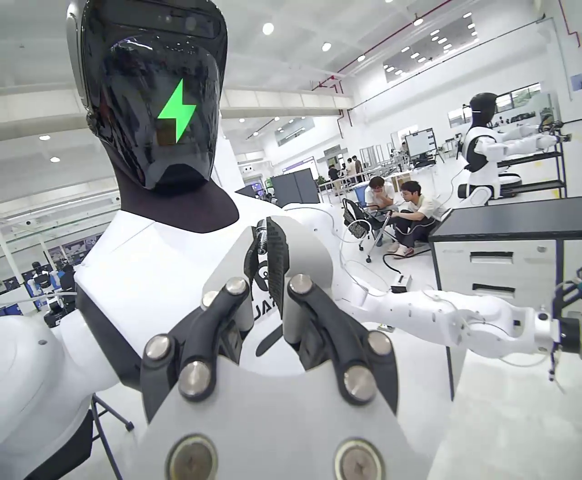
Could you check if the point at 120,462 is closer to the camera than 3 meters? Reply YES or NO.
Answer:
YES.
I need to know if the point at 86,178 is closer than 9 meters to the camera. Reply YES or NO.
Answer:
YES.
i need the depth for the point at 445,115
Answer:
4.49 meters.
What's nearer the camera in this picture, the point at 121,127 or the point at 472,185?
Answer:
The point at 121,127.
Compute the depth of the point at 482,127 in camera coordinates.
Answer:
1.27 meters.
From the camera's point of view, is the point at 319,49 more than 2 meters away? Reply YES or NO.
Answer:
YES.
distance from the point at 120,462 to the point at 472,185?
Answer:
2.91 meters.
